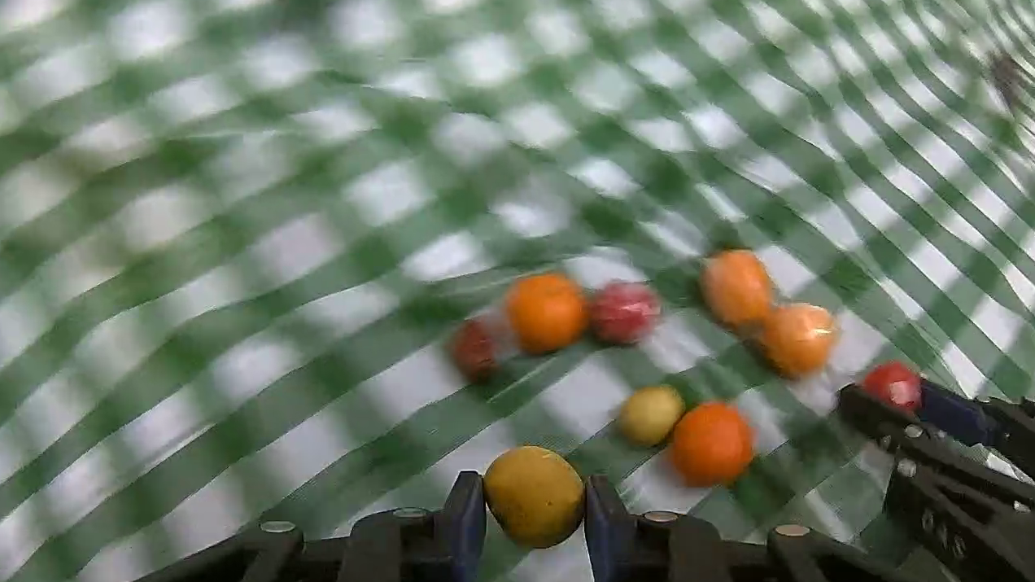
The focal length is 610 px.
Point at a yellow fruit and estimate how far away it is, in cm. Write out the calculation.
Pixel: (530, 486)
Endpoints: (507, 452), (565, 538)
Size in pixels = sqrt((565 - 507)**2 + (538 - 452)**2) = 104 px
Physical size ~ 2.5 cm
Distance from the camera = focal length * physical size / size in pixels = 610 * 2.5 / 104 = 14.7 cm
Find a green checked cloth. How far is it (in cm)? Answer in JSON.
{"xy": [259, 85], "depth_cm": 30.7}
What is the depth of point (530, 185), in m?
0.336
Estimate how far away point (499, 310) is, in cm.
30.4
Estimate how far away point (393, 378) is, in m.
0.286
